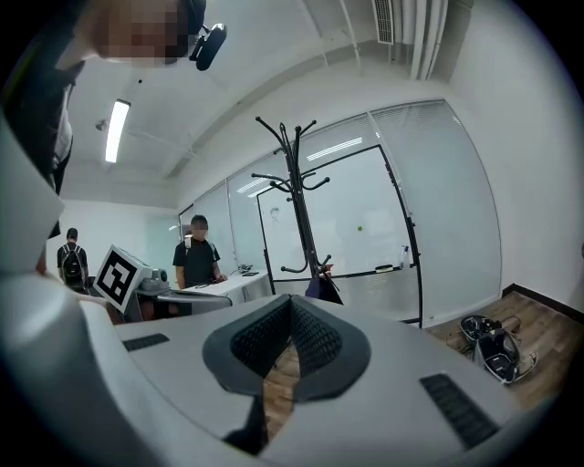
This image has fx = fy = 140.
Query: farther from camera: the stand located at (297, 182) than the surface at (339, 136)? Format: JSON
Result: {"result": false}
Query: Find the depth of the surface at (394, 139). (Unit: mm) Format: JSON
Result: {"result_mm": 1036}
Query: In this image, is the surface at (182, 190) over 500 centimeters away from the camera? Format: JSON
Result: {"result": false}
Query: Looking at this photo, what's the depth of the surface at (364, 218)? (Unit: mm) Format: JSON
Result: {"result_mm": 877}
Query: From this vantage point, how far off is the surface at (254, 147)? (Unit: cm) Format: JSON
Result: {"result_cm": 174.5}
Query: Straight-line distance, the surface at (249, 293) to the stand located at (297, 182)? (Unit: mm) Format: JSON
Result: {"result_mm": 1585}
